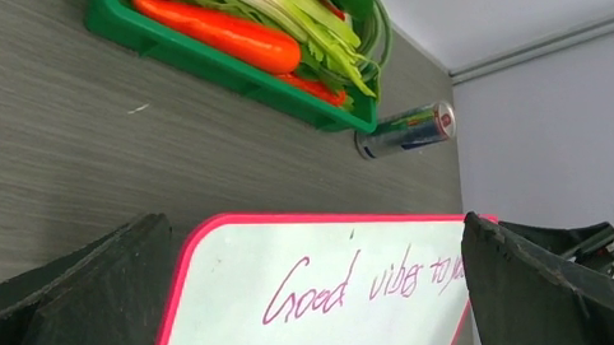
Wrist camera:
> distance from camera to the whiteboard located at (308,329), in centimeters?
~37.2 cm
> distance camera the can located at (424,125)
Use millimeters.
~649 mm
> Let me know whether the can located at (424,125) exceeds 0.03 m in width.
yes
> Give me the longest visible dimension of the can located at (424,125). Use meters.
~0.138 m
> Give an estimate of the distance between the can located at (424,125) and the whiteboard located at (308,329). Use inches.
~14.0 in
